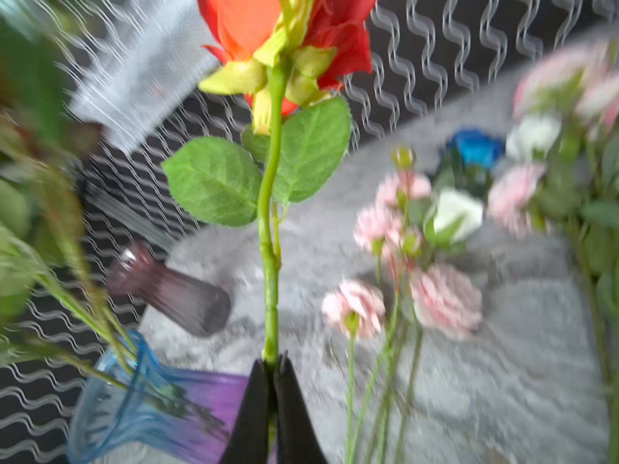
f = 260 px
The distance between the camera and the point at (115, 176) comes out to seventy-two centimetres.
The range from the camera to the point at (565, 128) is thirty centimetres.
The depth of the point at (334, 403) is thirty-three centimetres.
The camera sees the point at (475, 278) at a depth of thirty-two centimetres.
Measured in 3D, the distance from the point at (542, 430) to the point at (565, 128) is twenty-seven centimetres.
